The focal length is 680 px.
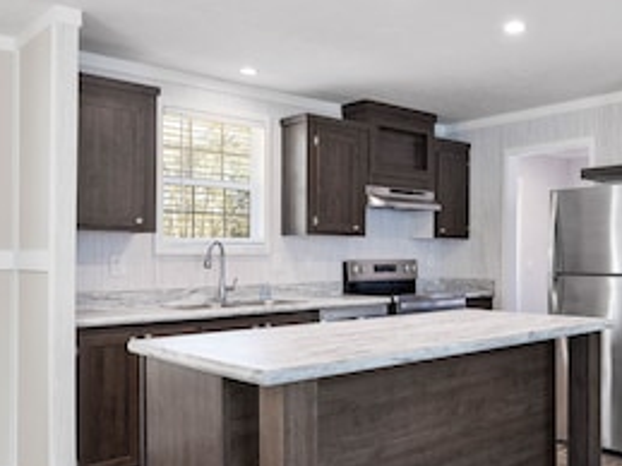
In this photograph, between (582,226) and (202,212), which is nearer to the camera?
(582,226)

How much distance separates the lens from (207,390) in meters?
2.15

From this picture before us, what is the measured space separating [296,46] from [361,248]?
2117mm

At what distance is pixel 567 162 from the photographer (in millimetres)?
6694

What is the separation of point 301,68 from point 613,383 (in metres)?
2.83

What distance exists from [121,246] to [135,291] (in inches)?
12.0

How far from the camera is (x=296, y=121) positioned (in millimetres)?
5091

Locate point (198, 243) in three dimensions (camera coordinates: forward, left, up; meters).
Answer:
(4.82, 0.74, -0.09)

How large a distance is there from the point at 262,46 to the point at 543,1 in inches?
64.5

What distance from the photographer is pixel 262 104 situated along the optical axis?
17.0ft

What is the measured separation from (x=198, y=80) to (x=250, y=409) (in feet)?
10.4

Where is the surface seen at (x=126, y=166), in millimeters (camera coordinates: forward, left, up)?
(4209, 1043, 372)

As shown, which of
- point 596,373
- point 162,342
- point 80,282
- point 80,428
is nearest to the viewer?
point 162,342

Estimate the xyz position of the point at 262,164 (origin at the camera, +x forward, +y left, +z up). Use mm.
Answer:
(5178, 316, 495)

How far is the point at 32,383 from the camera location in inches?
149

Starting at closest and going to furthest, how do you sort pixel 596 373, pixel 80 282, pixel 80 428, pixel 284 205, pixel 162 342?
pixel 162 342, pixel 596 373, pixel 80 428, pixel 80 282, pixel 284 205

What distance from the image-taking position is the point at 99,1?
347 cm

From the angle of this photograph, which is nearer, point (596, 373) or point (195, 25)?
point (596, 373)

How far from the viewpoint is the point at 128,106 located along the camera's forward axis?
13.9 feet

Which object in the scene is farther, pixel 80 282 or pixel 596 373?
pixel 80 282

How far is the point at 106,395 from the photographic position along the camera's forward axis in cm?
377

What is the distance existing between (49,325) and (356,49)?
2239mm

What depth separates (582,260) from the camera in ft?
13.6
